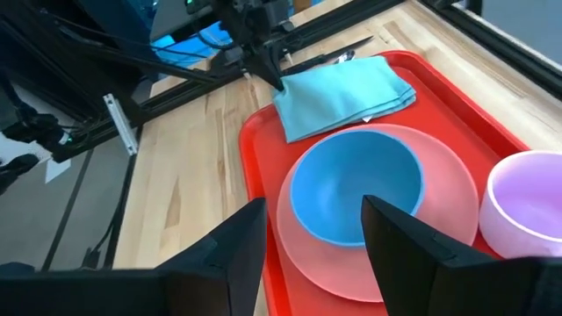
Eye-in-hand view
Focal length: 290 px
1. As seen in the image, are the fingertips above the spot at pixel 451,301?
Yes.
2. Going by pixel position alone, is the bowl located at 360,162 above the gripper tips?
Yes.
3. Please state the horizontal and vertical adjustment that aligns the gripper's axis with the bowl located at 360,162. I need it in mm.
Right: 88 mm, then down: 83 mm.
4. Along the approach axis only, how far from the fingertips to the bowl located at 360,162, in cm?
About 25.8 cm.
